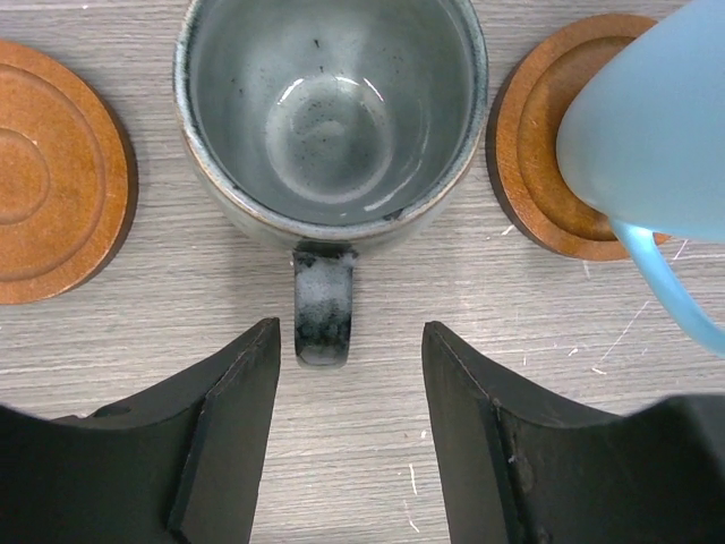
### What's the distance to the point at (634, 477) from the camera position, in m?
0.042 metres from the camera.

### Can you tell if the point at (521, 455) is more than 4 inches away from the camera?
no

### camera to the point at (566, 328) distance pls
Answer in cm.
It's about 22.2 centimetres away.

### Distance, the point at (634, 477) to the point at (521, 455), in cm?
I get 2.0 centimetres.

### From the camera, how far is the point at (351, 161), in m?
It's roughly 0.191 metres from the lens.

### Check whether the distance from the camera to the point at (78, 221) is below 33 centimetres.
yes

